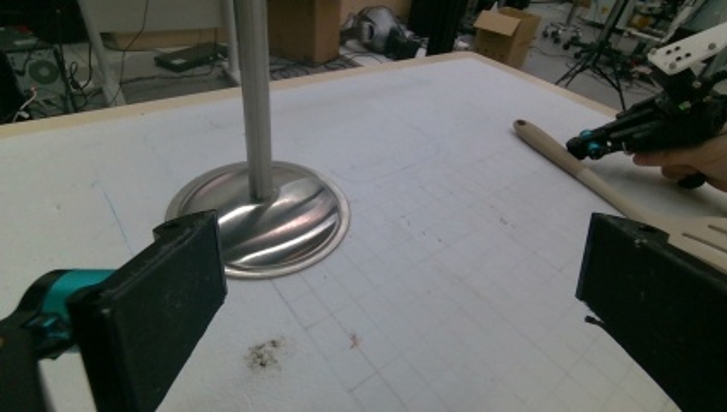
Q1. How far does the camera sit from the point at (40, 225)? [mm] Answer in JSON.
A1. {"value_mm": 277}

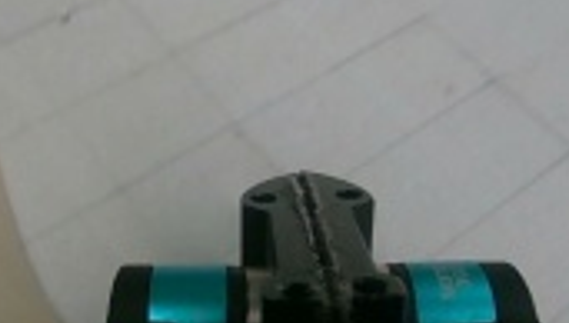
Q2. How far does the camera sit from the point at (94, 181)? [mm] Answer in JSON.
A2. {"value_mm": 118}

